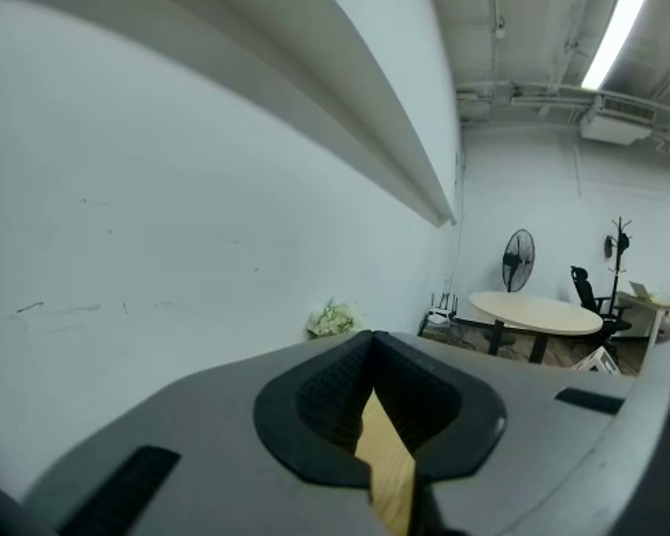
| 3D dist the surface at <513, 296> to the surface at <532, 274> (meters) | 1.176 |
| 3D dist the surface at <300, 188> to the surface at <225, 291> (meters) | 0.260 |
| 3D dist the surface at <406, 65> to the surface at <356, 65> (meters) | 0.248 |
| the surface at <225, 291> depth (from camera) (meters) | 0.353 |
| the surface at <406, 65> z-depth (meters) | 0.400 |
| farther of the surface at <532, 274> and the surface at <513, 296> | surface at <532, 274> |
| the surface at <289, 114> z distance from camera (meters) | 0.356 |
